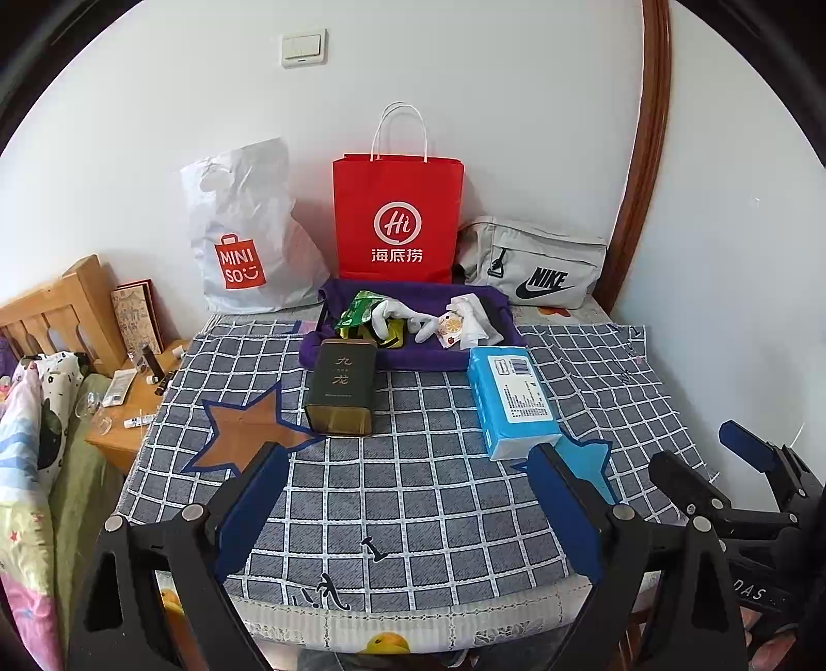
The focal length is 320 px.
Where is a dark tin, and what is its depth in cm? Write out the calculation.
Pixel: (344, 390)
Edges: (307, 384), (375, 390)
Size in the image = sqrt((375 - 307)**2 + (390 - 384)**2) = 68 px
True size ~ 8.5 cm
Depth = focal length * true size / size in the image = 320 * 8.5 / 68 = 40.0 cm
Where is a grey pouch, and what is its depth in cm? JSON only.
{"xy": [537, 264], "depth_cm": 59.4}
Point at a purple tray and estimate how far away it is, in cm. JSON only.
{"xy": [413, 356], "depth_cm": 46.8}
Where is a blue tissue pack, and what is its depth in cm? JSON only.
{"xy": [514, 400], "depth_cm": 38.1}
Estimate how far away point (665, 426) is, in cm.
41.6
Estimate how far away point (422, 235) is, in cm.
55.8
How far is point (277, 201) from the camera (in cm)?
42.3
